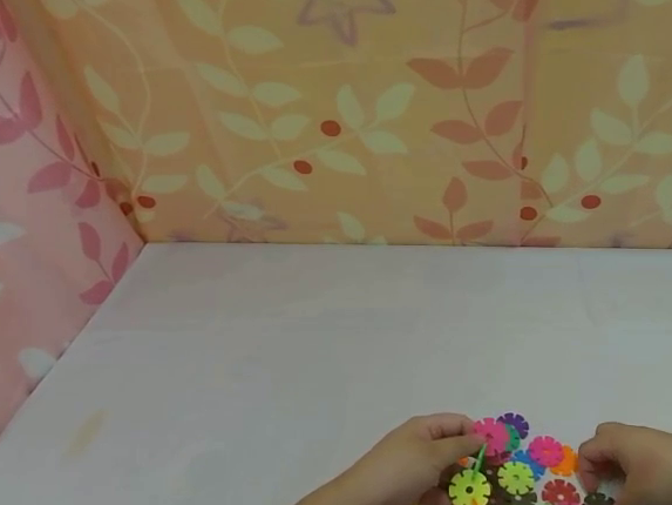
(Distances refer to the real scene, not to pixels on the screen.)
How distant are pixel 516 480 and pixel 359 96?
1.516 ft

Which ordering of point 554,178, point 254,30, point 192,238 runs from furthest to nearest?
point 192,238 → point 554,178 → point 254,30

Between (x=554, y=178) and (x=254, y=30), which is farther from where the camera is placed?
(x=554, y=178)

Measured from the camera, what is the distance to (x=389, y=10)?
53.7 cm

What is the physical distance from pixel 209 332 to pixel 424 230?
1.005ft

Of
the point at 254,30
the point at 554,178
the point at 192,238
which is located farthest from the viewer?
the point at 192,238

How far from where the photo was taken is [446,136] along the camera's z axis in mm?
624

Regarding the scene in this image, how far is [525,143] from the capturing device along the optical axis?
63.2cm

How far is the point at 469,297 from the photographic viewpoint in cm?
67.4

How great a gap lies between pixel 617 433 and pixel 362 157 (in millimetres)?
433

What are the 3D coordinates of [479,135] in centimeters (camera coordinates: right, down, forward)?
(16.5, -15.1, 61.1)

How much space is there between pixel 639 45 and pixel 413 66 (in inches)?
9.26

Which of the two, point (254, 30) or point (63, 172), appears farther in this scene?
point (63, 172)

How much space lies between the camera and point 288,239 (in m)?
0.825

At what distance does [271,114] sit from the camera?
26.07 inches

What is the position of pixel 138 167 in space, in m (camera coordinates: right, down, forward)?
(-0.251, -0.124, 0.761)

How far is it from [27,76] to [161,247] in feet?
1.002

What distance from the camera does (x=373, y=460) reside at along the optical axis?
1.378 feet

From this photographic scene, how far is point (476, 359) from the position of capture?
0.591m

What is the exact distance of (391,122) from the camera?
63.0 cm

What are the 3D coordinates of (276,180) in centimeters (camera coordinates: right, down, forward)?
(-7.5, -10.6, 74.3)

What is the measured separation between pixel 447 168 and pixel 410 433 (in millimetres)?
360
